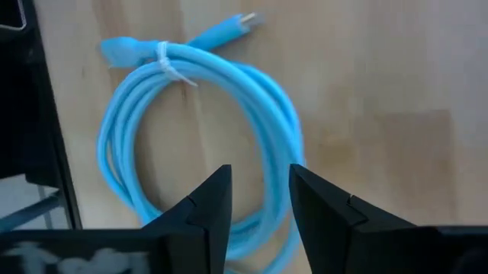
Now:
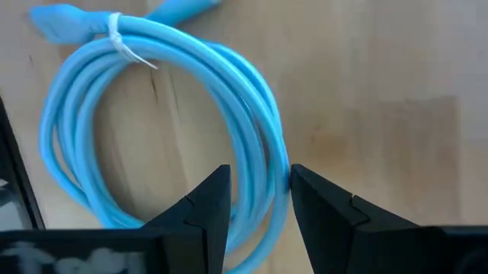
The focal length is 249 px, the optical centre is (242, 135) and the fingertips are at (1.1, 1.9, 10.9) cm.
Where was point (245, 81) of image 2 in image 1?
[268, 96]
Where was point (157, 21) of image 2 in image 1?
[196, 47]
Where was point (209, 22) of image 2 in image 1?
[241, 47]
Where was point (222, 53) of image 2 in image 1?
[250, 73]
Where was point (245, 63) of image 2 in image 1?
[269, 81]
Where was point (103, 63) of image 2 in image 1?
[150, 82]
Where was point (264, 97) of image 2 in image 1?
[283, 109]
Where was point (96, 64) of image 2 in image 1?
[145, 83]
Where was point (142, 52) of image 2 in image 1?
[185, 72]
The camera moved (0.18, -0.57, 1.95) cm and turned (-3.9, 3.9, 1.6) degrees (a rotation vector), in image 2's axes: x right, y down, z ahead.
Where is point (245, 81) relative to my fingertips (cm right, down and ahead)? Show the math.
In image 1: (268, 96)
Lens distortion: small
With the camera's turn undone = (268, 96) rotated by (3.9, -3.9, -1.6) degrees = (250, 78)
Disparity in x = 250 - 245 = 5 px, too small to triangulate
Estimated depth ≈ 10.4 cm
Right of the camera = (x - centre x) * depth / focal length = (245 - 242) * 10.4 / 249 = 0.1 cm
Down from the camera = (y - centre y) * depth / focal length = (81 - 135) * 10.4 / 249 = -2.3 cm
From the fingertips = (right, down, depth) - fingertips = (0.1, -2.3, 10.4) - (1.1, 1.9, 10.9) = (-1.0, -4.2, -0.5) cm
If I closed now, would that point be between the fingertips? no
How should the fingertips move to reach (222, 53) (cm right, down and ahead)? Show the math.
In image 1: (250, 73)
Lens distortion: small
With the camera's turn undone = (250, 73) rotated by (3.9, -3.9, -1.6) degrees = (231, 55)
Disparity in x = 231 - 222 = 9 px, too small to triangulate
Estimated depth ≈ 10.9 cm
Right of the camera = (x - centre x) * depth / focal length = (222 - 242) * 10.9 / 249 = -0.9 cm
Down from the camera = (y - centre y) * depth / focal length = (53 - 135) * 10.9 / 249 = -3.6 cm
From the fingertips = (right, down, depth) - fingertips = (-0.9, -3.6, 10.9) - (1.1, 1.9, 10.9) = (-2.0, -5.5, 0.0) cm
If I closed now, would that point be between the fingertips? no
